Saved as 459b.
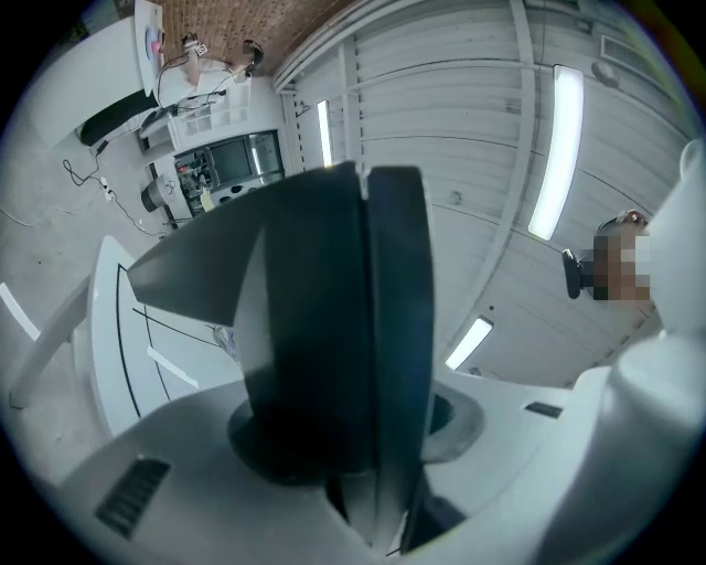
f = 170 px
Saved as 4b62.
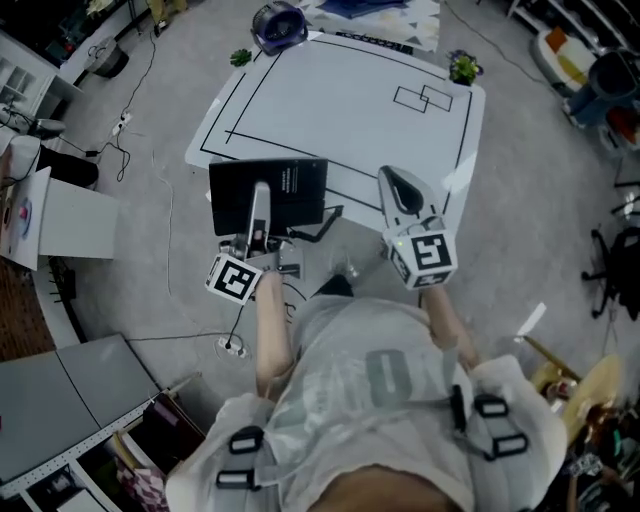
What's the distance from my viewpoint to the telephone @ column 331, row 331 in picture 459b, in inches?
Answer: Around 3.5 inches
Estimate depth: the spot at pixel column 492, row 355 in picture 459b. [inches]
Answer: Around 73.7 inches
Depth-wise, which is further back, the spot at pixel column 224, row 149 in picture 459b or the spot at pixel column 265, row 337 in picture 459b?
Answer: The spot at pixel column 224, row 149 in picture 459b
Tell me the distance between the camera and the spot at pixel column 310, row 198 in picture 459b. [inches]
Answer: Around 3.6 inches
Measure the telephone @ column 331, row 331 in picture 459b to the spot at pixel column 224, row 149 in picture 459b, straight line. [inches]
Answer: Around 169.4 inches
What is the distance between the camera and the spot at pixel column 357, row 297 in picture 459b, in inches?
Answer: Around 3.6 inches
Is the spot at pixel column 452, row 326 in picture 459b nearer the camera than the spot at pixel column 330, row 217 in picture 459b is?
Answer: No
